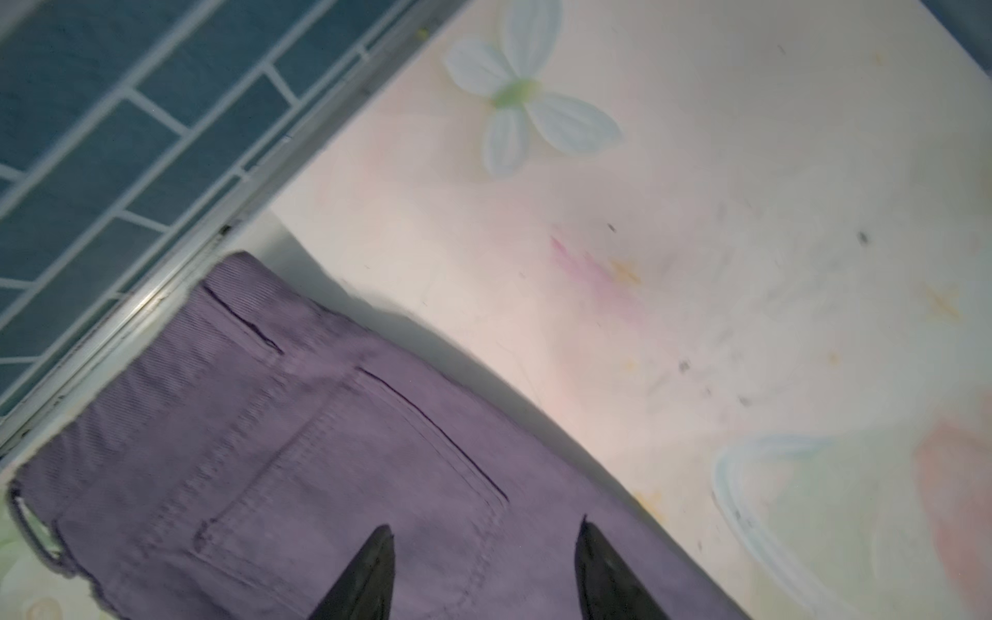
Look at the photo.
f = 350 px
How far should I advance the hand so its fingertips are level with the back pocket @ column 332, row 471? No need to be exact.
Around 9 cm
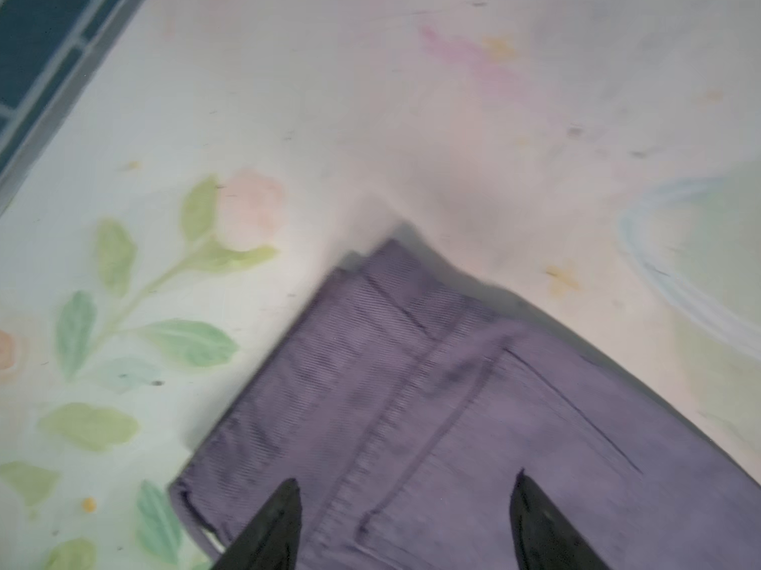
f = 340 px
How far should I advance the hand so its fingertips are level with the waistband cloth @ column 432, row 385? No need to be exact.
Around 10 cm
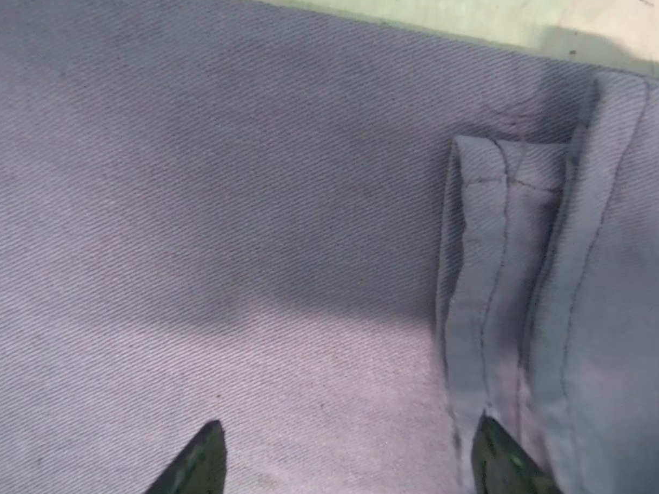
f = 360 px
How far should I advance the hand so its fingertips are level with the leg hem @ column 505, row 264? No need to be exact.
Around 4 cm
